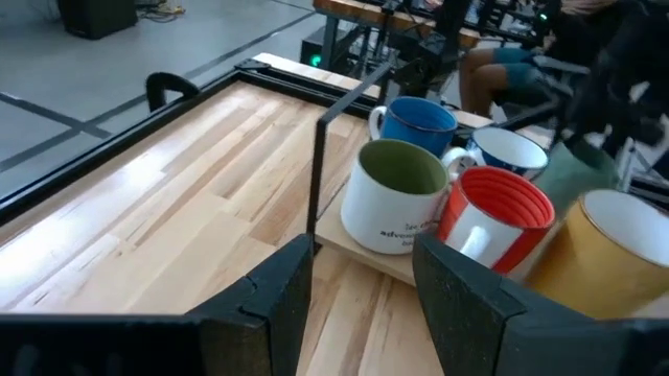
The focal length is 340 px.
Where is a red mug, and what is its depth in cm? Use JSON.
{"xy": [507, 228], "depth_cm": 26.9}
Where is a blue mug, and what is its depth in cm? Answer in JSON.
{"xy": [500, 149], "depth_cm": 36.2}
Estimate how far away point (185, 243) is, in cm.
38.6
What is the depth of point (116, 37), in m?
3.011
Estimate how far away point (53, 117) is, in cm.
196.6
